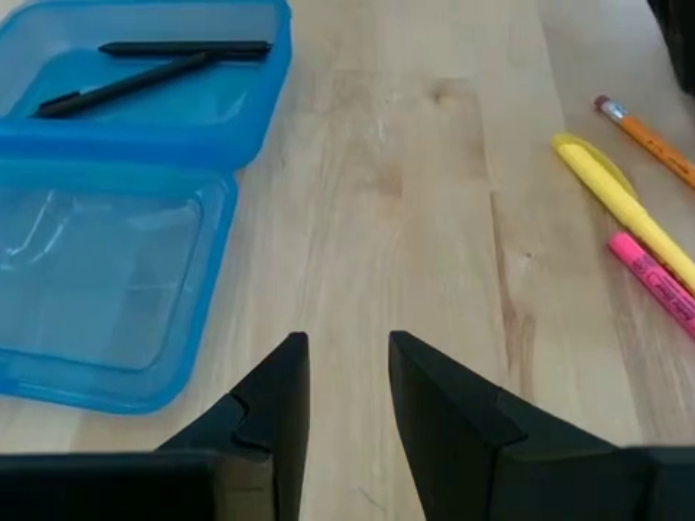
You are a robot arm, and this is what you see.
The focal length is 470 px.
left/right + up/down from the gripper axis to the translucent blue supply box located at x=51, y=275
0.144 m left, 0.035 m down
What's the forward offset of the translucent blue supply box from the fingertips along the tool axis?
0.137 m
